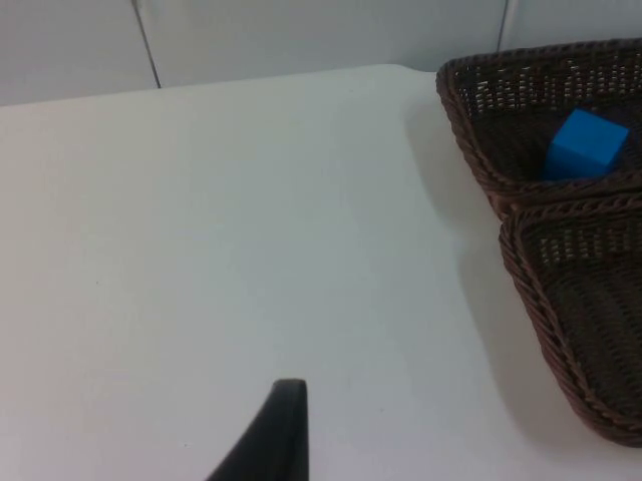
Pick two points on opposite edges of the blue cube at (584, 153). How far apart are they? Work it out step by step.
True size ~ 5.1 cm
Opposite edges: (553, 140), (612, 165)
Size in the image = sqrt((612 - 553)**2 + (165 - 140)**2) = 64 px
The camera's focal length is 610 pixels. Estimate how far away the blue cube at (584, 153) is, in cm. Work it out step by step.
Depth = focal length * true size / size in the image = 610 * 5.1 / 64 = 48.6 cm
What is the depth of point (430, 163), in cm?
60.6
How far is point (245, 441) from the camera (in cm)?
9.2
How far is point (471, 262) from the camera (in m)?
0.53
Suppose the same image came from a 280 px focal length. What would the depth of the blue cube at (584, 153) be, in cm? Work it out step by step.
Depth = focal length * true size / size in the image = 280 * 5.1 / 64 = 22.3 cm
